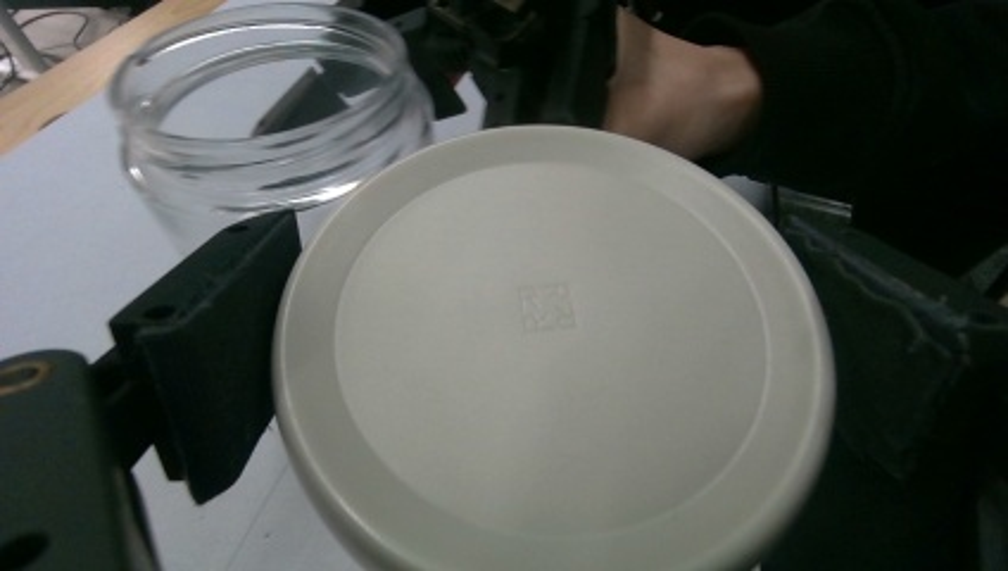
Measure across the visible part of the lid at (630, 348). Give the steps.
Physical size ≈ 7.7 cm
Opposite edges: (276, 348), (830, 348)
Size in pixels = 830 - 276 = 554 px
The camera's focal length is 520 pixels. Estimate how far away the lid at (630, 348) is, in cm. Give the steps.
Distance = focal length * physical size / size in pixels = 520 * 7.7 / 554 = 7.2 cm
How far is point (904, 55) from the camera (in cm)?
21.8
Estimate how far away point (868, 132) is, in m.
0.232
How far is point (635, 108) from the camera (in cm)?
17.9
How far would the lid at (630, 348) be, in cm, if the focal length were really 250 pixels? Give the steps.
Distance = focal length * physical size / size in pixels = 250 * 7.7 / 554 = 3.5 cm
